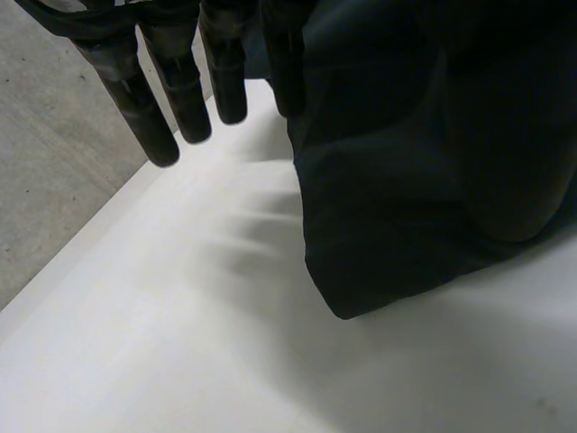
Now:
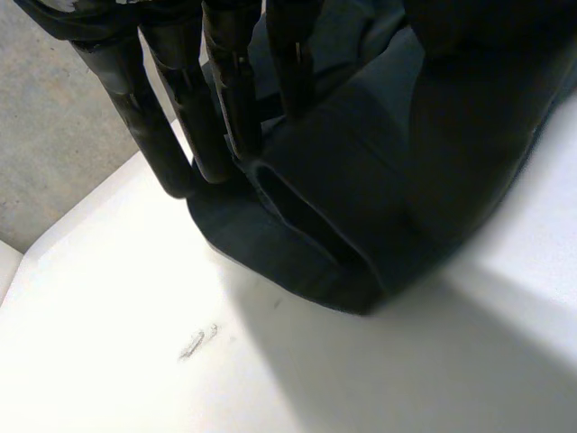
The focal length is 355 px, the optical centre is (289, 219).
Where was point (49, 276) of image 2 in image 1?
out of view
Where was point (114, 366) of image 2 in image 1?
out of view
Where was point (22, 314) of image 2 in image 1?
out of view
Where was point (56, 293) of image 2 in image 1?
out of view
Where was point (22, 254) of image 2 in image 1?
out of view
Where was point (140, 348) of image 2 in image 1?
out of view
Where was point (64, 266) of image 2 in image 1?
out of view
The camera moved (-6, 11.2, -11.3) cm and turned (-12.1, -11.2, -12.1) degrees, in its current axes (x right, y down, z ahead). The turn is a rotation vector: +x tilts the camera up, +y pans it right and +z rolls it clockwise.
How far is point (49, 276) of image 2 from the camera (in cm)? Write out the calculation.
Match in image 1: out of view, so can't triangulate
Depth ≈ 43.8 cm
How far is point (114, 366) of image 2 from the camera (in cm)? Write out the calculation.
Match in image 1: out of view, so can't triangulate
Depth ≈ 22.1 cm
